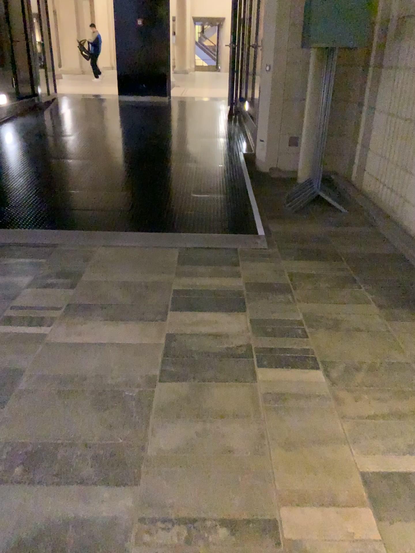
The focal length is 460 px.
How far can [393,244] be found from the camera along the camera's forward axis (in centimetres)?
363

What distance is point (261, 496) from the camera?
153cm

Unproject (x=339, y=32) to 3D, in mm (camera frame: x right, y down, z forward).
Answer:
(1134, -2036, 3928)

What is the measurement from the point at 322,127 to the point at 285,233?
1512mm

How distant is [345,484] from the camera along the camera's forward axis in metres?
1.58

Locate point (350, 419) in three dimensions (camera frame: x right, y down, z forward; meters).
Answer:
(0.58, 0.60, 1.87)

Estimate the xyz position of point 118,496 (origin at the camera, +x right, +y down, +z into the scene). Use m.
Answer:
(-0.29, 0.75, 1.52)

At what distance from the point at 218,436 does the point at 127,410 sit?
1.30 ft

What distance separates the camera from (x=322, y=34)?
13.0ft

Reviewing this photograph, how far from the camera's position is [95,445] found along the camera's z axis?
5.63ft

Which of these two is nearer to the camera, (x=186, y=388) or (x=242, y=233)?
(x=186, y=388)

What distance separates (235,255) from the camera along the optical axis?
3.39 meters

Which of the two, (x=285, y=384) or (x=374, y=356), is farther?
(x=374, y=356)

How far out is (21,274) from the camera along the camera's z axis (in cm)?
302

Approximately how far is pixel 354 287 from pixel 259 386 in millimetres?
1215

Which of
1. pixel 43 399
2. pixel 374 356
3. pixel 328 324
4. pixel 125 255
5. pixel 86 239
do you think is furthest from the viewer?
pixel 86 239

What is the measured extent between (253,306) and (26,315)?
1281 mm

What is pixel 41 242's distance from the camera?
3545 mm

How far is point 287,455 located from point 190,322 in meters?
1.01

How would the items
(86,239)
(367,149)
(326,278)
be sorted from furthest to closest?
1. (367,149)
2. (86,239)
3. (326,278)

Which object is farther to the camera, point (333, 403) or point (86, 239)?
point (86, 239)

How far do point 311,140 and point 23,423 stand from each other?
3.91 metres

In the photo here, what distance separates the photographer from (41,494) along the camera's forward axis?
59.7 inches
